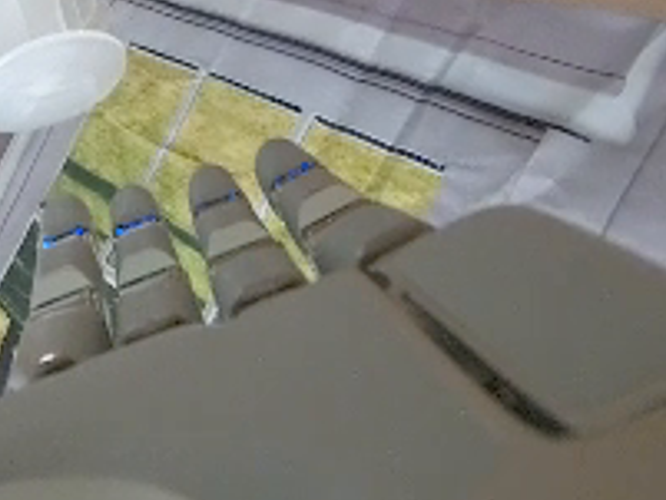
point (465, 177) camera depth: 54.9 cm.
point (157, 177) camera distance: 68.0 cm.
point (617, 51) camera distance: 53.6 cm.
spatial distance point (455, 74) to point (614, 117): 10.7 cm.
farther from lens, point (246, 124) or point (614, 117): Point (246, 124).
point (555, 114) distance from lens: 53.9 cm.
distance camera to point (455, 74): 57.5 cm.
